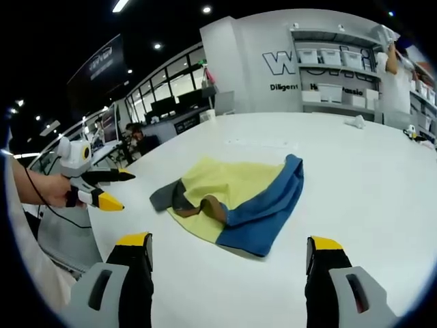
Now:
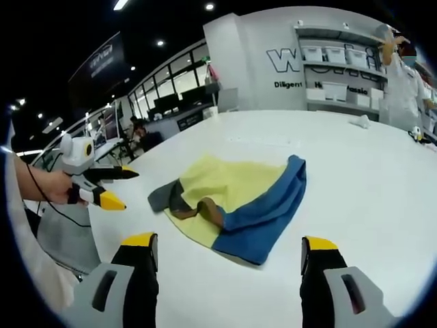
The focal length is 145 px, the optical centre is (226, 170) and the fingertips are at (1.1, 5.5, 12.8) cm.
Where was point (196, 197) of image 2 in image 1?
[198, 196]
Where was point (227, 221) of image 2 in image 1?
[230, 217]
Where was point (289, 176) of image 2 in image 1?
[287, 174]
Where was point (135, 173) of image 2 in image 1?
[132, 175]
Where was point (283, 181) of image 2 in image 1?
[282, 179]
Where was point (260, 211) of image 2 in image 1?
[261, 206]
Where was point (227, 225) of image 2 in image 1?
[230, 220]
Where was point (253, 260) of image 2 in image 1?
[257, 252]
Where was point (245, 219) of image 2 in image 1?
[247, 214]
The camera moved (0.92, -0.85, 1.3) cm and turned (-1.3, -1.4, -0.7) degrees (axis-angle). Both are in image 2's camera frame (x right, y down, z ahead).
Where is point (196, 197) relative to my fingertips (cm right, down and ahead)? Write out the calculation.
In image 1: (198, 196)
Lens distortion: small
With the camera's turn undone = (198, 196) rotated by (1.3, 1.4, 0.7) degrees = (201, 192)
Parallax in x = 201 - 196 = 5 px, too small to triangulate
Estimated depth ≈ 29.6 cm
Right of the camera ≈ -6.4 cm
Down from the camera ≈ 5.6 cm
From the fingertips = (right, down, depth) - fingertips = (-6.4, 5.6, 29.6) - (1.1, 5.5, 12.8) = (-7.5, 0.1, 16.8) cm
If I closed now, would that point be between the fingertips? no
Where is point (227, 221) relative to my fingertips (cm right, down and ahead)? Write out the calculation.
In image 1: (230, 217)
Lens distortion: small
With the camera's turn undone = (230, 217) rotated by (1.3, 1.4, 0.7) degrees = (233, 213)
Parallax in y = 213 - 221 = -8 px, too small to triangulate
Estimated depth ≈ 22.0 cm
Right of the camera ≈ 0.1 cm
Down from the camera ≈ 8.0 cm
From the fingertips = (right, down, depth) - fingertips = (0.1, 8.0, 22.0) - (1.1, 5.5, 12.8) = (-1.0, 2.5, 9.2) cm
If I closed now, would that point be between the fingertips? no
